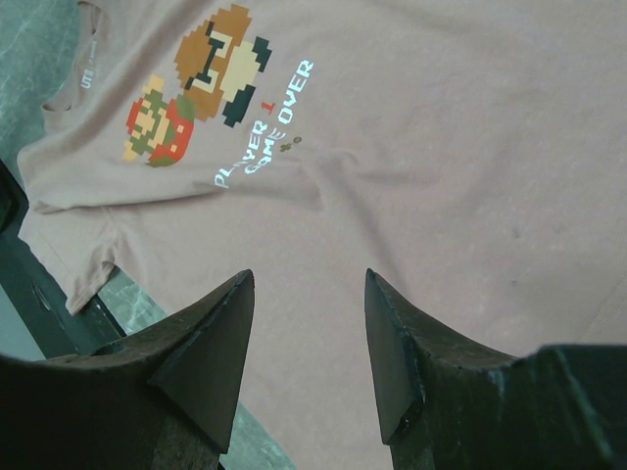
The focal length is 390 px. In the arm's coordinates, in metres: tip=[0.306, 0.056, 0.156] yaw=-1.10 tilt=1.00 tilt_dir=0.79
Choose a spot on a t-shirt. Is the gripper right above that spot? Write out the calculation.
T-shirt: at (432, 144)
Where the gripper would land: (405, 267)
Offset right in the image ≈ 0.021 m
Offset up in the image ≈ 0.087 m
Image right, in the arm's axes = (cos(yaw), sin(yaw)) = (cos(-1.10), sin(-1.10)) = (0.454, -0.891)
Image up, in the arm's axes = (-sin(yaw), cos(yaw)) = (0.891, 0.454)
Move = offset right × image right + offset up × image up = 0.021 × (0.454, -0.891) + 0.087 × (0.891, 0.454) = (0.087, 0.021) m
Goal = tip + move = (0.306, 0.056) + (0.087, 0.021) = (0.393, 0.077) m
Length of the move = √(0.087² + 0.021²) = 0.089 m
Lined up (within 0.02 m)? 0.089 ≥ 0.02, so no
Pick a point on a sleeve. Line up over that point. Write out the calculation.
Sleeve: at (72, 242)
Where the gripper would land: (405, 267)
Offset right in the image ≈ -0.397 m
Offset up in the image ≈ 0.023 m
Image right, in the arm's axes = (cos(yaw), sin(yaw)) = (cos(-1.10), sin(-1.10)) = (0.454, -0.891)
Image up, in the arm's axes = (-sin(yaw), cos(yaw)) = (0.891, 0.454)
Move = offset right × image right + offset up × image up = -0.397 × (0.454, -0.891) + 0.023 × (0.891, 0.454) = (-0.160, 0.364) m
Goal = tip + move = (0.306, 0.056) + (-0.160, 0.364) = (0.146, 0.420) m
Length of the move = √((-0.160)² + 0.364²) = 0.398 m
Lined up before the move (within 0.02 m)? 0.398 ≥ 0.02, so no
